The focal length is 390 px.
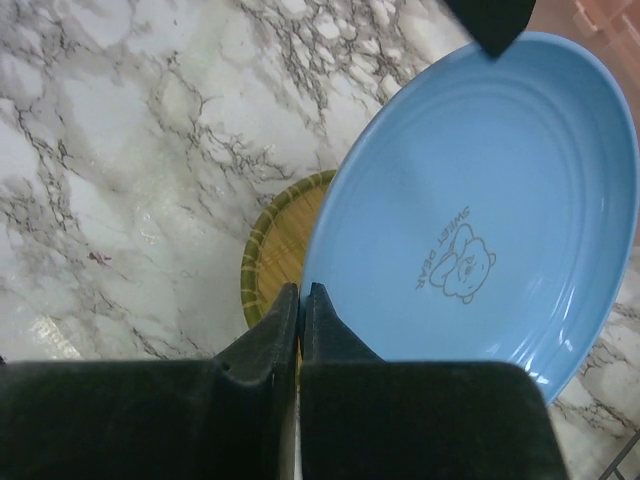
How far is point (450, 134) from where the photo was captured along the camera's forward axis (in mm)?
157

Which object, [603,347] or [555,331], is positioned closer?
[555,331]

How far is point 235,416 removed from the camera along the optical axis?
48 mm

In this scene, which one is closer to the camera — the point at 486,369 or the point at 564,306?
the point at 486,369

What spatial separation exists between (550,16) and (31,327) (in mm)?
457

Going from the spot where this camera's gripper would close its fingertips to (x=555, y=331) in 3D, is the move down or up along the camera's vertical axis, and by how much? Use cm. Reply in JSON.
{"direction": "down", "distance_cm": 3.1}

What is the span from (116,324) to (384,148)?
0.214m

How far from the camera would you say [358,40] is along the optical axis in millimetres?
382

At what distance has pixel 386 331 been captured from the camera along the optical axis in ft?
0.565

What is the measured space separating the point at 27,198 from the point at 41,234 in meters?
0.029

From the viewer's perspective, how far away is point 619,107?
0.579ft

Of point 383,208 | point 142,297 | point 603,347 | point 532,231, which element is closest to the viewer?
point 383,208

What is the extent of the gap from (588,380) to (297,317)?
0.323 metres

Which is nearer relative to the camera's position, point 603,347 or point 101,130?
point 101,130

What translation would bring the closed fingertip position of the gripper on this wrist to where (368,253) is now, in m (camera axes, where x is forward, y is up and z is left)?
(0.009, 0.015, -0.024)

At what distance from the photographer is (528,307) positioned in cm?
21.6

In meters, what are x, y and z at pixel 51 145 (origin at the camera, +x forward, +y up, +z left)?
(0.282, 0.070, 0.197)

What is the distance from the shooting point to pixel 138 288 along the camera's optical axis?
0.266m

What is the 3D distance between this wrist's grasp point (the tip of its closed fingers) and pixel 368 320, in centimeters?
3.3

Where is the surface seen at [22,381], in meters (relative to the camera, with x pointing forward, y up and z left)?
(0.033, -0.012, 0.026)

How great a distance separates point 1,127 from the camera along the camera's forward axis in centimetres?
27.8

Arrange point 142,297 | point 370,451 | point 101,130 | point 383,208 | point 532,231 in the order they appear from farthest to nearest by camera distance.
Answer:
point 101,130 > point 142,297 > point 532,231 > point 383,208 > point 370,451

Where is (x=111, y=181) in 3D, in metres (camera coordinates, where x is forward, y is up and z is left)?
(0.284, 0.044, 0.154)

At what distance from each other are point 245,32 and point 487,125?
0.902ft

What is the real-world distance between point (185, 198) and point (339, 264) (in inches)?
7.29

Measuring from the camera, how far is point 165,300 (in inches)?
10.51

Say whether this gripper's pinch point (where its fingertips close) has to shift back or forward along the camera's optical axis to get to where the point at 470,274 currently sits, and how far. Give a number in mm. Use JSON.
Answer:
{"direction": "forward", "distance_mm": 46}
